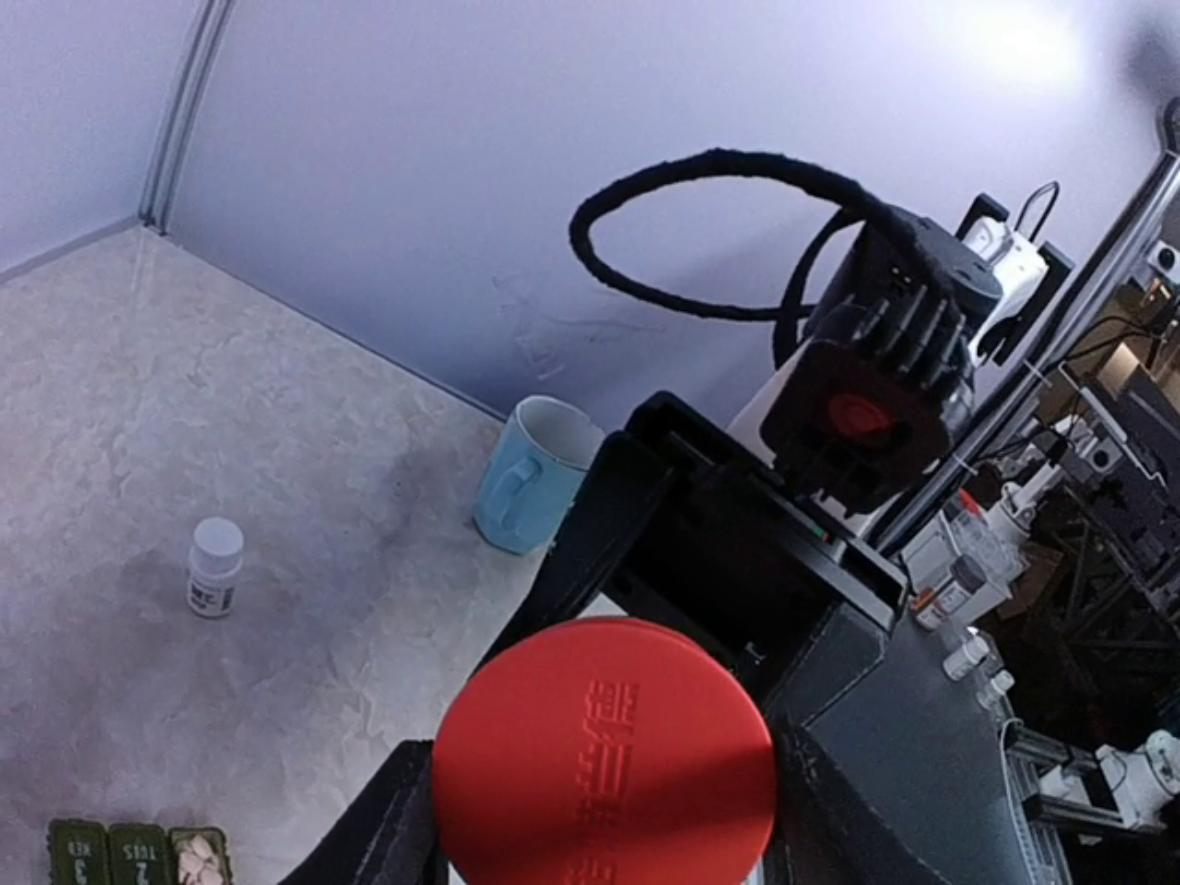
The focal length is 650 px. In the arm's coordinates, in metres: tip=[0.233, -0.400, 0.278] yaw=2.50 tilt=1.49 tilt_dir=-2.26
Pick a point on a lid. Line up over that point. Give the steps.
Lid: pixel (603, 755)
Spot straight below the gripper: (600, 765)
Offset right in the image ≈ -0.009 m
Offset up in the image ≈ -0.009 m
Image right, in the arm's axes = (cos(yaw), sin(yaw)) = (cos(2.50), sin(2.50)) = (-0.801, 0.598)
Image up, in the arm's axes = (-sin(yaw), cos(yaw)) = (-0.598, -0.801)
Move = offset right · image right + offset up · image up = -0.009 · (-0.801, 0.598) + (-0.009) · (-0.598, -0.801) = (0.013, 0.002) m
Target = tip + move = (0.233, -0.400) + (0.013, 0.002) = (0.246, -0.398) m
Distance to move = √(0.013² + 0.002²) = 0.013 m
Already lined up (within 0.02 m)? 0.013 < 0.02, so yes
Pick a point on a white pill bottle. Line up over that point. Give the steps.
White pill bottle: pixel (218, 542)
Spot straight below the gripper: (600, 765)
Offset right in the image ≈ -0.130 m
Offset up in the image ≈ 0.191 m
Image right, in the arm's axes = (cos(yaw), sin(yaw)) = (cos(2.50), sin(2.50)) = (-0.801, 0.598)
Image up, in the arm's axes = (-sin(yaw), cos(yaw)) = (-0.598, -0.801)
Move = offset right · image right + offset up · image up = -0.130 · (-0.801, 0.598) + 0.191 · (-0.598, -0.801) = (-0.010, -0.231) m
Target = tip + move = (0.233, -0.400) + (-0.010, -0.231) = (0.223, -0.631) m
Distance to move = √((-0.010)² + (-0.231)²) = 0.231 m
Already lined up (within 0.02 m)? 0.231 ≥ 0.02, so no
